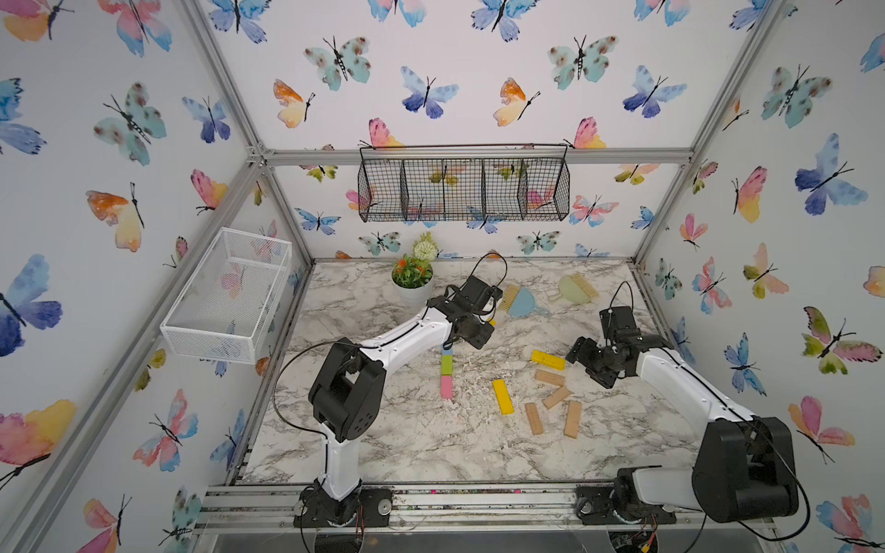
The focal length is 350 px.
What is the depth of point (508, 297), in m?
1.123
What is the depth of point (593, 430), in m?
0.865
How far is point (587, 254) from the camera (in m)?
1.272
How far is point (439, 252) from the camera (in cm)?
126.2
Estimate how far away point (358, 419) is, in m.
0.495
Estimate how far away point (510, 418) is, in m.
0.882
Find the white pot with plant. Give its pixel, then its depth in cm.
(412, 273), 97.2 cm
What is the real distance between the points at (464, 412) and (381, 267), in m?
0.586
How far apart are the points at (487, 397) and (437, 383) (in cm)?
13.8
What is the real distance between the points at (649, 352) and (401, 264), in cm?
62.8
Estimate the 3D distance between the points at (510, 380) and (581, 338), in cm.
23.5
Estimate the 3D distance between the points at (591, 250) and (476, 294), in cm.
72.2
